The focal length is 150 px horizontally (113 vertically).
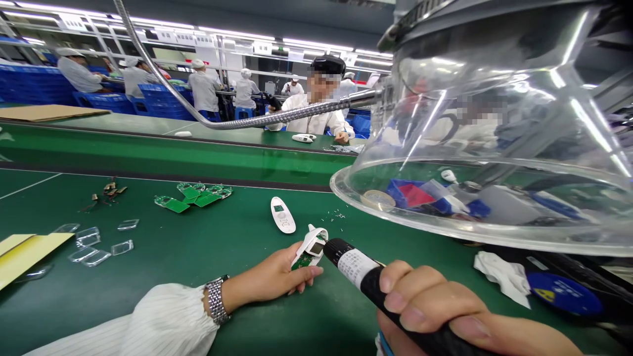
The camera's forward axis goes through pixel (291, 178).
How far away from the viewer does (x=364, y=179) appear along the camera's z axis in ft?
2.395

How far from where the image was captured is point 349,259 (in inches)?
6.15

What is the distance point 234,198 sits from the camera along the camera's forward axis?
381 mm

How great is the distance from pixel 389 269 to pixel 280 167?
33.10 inches

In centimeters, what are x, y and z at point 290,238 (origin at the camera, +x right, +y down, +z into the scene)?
(-0.2, 15.6, 30.4)

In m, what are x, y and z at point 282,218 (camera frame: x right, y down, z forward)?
(-0.021, 0.119, 0.347)

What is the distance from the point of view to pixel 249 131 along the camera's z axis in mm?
964

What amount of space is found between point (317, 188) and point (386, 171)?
0.346 m

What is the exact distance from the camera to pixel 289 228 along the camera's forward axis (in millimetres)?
312

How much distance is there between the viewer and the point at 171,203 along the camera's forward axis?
0.339 metres

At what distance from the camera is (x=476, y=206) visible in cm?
38.6

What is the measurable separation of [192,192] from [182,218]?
8.7cm

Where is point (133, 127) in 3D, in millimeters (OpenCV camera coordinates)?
(-746, -316, 726)

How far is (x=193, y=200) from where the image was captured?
0.352m

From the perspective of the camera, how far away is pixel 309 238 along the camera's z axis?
22.9cm
